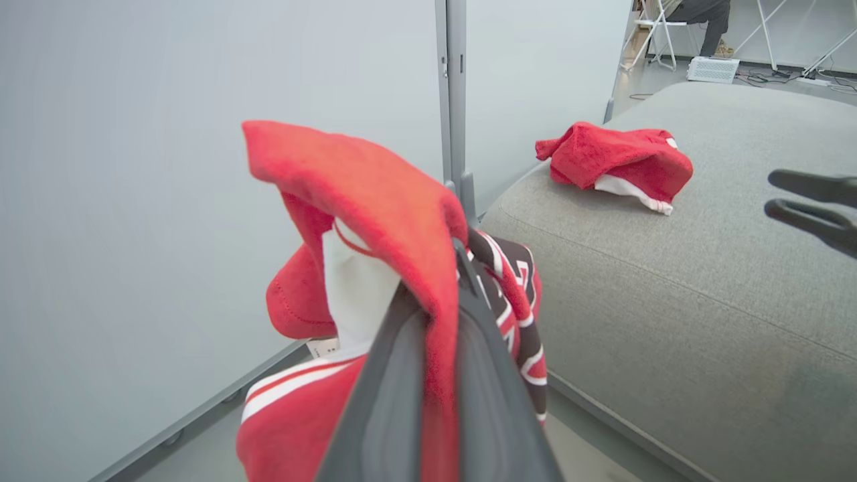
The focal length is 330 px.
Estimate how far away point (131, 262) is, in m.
0.382
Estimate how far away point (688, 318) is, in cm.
32.8
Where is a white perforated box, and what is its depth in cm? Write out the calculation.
Pixel: (714, 69)
Edge pixels: (688, 68), (735, 71)
Span in pixels = sqrt((735 - 688)**2 + (71 - 68)**2) = 47 px
Actual span ~ 33.3 cm
Depth = focal length * actual span / span in pixels = 330 * 33.3 / 47 = 233.8 cm
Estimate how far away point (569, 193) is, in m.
0.461
